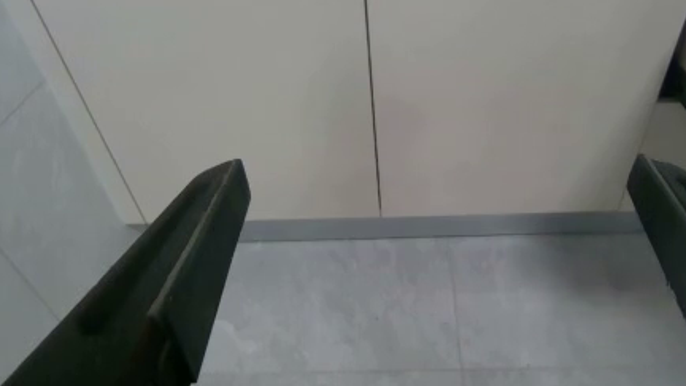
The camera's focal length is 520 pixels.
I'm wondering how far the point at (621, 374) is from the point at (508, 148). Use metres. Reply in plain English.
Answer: The point at (508, 148) and the point at (621, 374) are 0.405 m apart.
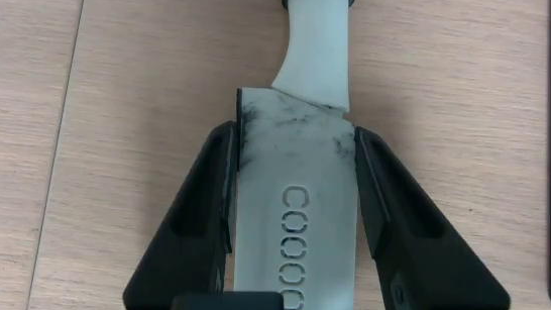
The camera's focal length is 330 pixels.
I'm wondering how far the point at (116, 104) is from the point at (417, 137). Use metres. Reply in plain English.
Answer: The point at (417, 137) and the point at (116, 104) are 0.136 m apart.
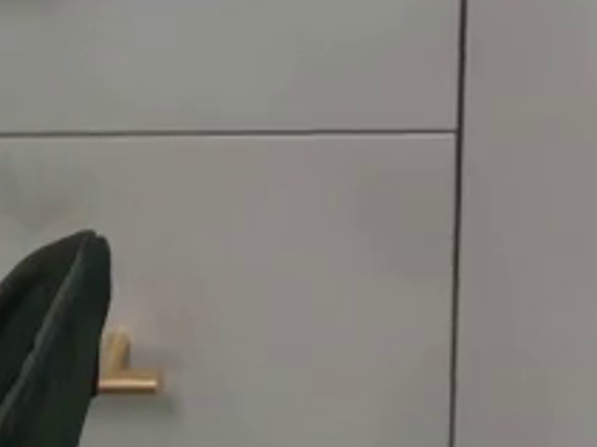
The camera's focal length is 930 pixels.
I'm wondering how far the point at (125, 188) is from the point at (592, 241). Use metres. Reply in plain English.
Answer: The point at (592, 241) and the point at (125, 188) are 0.176 m apart.
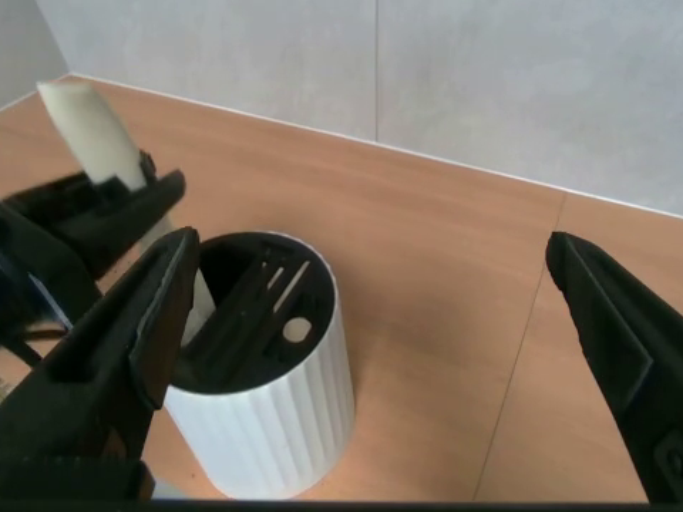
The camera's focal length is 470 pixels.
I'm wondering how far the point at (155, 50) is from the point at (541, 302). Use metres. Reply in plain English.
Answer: The point at (541, 302) and the point at (155, 50) are 0.842 m apart.
